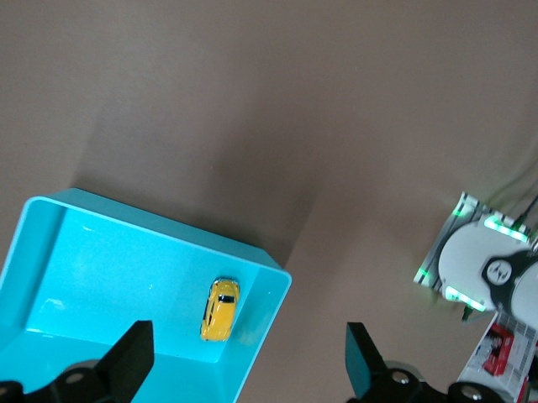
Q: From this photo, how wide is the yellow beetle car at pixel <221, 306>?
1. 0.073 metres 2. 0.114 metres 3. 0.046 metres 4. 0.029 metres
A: 3
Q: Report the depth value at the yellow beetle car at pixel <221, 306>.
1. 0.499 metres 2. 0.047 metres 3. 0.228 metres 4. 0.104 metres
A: 1
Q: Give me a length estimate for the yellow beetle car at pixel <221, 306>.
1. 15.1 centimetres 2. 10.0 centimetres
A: 2
